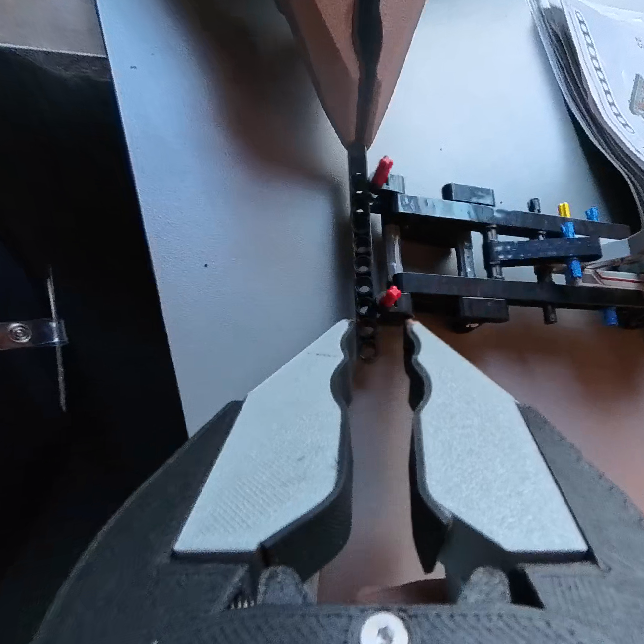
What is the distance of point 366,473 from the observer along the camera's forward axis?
14.0cm

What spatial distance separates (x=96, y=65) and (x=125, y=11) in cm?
104.9

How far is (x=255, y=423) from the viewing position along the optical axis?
0.295ft

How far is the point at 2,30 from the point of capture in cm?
100.8

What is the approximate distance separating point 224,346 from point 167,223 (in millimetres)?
47

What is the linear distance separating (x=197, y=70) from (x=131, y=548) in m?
0.17

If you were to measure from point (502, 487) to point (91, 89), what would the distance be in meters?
0.42

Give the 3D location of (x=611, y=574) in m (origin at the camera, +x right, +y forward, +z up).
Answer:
(0.044, 0.051, -0.038)

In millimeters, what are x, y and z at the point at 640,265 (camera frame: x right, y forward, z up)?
(142, 163, 25)

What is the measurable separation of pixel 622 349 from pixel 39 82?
0.44m

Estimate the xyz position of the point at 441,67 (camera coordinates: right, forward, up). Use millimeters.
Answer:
(63, 213, 128)

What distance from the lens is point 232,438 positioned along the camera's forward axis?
0.09 m

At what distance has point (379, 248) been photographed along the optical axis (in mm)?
165

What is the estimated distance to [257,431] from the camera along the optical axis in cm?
8.7

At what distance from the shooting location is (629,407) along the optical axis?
0.587 feet

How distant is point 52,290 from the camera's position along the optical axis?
285 mm

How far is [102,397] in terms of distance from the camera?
10.60 inches
